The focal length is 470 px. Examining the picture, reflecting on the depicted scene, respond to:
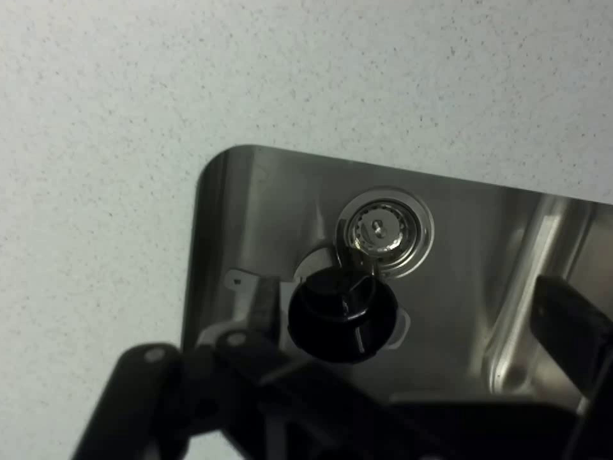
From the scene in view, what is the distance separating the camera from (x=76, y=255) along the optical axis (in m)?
0.393

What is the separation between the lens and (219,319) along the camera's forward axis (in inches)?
21.88

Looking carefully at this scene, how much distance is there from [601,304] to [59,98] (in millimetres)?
513

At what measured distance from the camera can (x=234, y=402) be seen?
117mm

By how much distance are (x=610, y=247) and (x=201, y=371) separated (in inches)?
18.24

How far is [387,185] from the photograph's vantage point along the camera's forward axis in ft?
1.762

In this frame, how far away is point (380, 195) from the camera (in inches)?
21.29

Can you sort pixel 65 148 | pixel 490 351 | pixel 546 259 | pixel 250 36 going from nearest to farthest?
pixel 250 36 < pixel 65 148 < pixel 546 259 < pixel 490 351

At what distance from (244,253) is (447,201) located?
0.794 feet

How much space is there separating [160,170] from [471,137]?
243 mm

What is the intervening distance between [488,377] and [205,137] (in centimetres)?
45.6

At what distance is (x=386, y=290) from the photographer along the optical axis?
1.585 ft

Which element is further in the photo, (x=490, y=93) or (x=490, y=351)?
(x=490, y=351)

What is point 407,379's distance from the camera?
0.602 meters

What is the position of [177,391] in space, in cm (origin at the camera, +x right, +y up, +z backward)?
(-3.0, -3.8, -10.9)

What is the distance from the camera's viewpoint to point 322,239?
1.822 ft

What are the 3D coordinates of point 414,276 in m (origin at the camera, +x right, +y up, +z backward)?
(0.132, -0.058, -0.572)

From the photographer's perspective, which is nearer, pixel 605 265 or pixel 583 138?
pixel 583 138

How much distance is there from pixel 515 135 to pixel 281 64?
0.186 m

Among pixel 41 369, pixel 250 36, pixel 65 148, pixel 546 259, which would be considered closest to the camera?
pixel 250 36

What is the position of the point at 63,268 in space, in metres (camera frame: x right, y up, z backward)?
(-0.204, -0.032, -0.397)

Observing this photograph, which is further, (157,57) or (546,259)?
(546,259)

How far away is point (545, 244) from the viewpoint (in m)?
0.525
